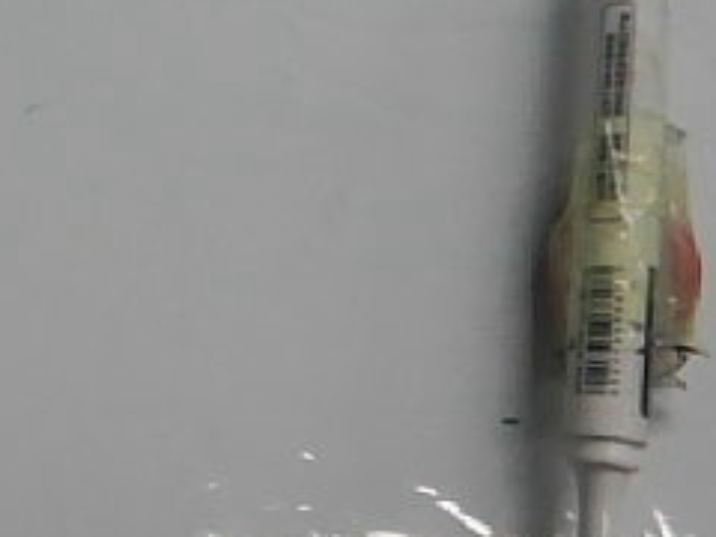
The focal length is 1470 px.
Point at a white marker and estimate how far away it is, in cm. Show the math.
Position in the image: (622, 237)
Edges: (554, 236), (690, 227)
Apparent size = sqrt((690 - 554)^2 + (236 - 227)^2) = 136 px
True size ≈ 2.6 cm
Distance from the camera = focal length * true size / apparent size = 1470 * 2.6 / 136 = 28.1 cm
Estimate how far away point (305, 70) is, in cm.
30.1
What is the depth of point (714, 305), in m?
0.294
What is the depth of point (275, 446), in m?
0.283
